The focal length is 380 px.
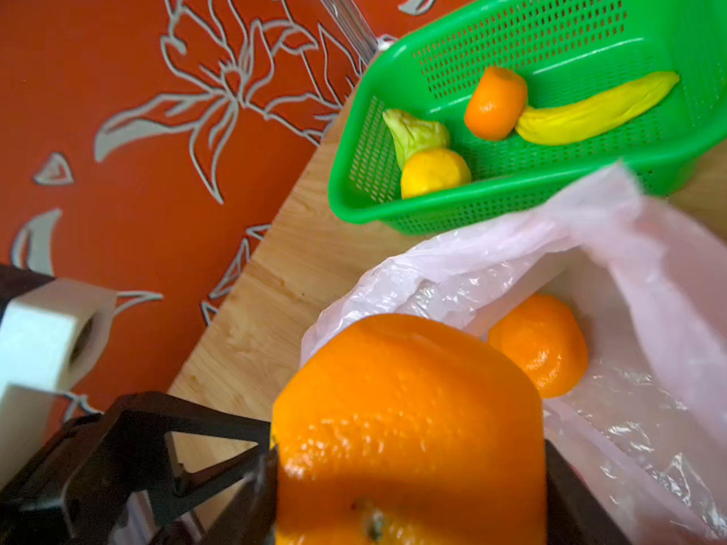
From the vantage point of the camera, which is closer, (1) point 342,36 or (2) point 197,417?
(2) point 197,417

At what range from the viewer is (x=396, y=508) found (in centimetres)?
7.6

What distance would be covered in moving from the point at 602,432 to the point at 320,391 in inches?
10.29

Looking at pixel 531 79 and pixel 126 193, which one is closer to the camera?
pixel 531 79

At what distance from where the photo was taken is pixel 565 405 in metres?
0.28

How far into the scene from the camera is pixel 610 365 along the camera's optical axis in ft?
0.89

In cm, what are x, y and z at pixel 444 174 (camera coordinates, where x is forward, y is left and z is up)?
(36.6, -8.2, 9.2)

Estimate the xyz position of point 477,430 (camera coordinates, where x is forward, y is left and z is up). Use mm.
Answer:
(79, -24, -31)

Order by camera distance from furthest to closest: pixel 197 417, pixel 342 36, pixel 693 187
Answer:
pixel 342 36 → pixel 693 187 → pixel 197 417

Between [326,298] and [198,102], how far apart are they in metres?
0.35

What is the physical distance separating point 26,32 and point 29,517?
523 millimetres

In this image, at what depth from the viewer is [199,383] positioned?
23.08 inches

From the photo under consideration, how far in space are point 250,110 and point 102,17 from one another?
20.5cm

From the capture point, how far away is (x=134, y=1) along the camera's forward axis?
517mm

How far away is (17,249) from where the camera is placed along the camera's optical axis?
515 mm

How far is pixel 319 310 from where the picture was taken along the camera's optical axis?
19.65 inches

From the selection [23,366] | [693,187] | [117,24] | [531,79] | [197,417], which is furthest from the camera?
[117,24]

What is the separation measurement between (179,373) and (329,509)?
675 mm

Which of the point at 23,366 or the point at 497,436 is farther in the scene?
the point at 23,366

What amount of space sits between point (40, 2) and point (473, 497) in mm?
644

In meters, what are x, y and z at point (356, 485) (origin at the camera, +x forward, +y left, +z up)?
(0.079, 0.001, -0.039)

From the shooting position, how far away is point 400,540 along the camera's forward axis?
76 mm

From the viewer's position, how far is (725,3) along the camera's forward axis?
227 mm
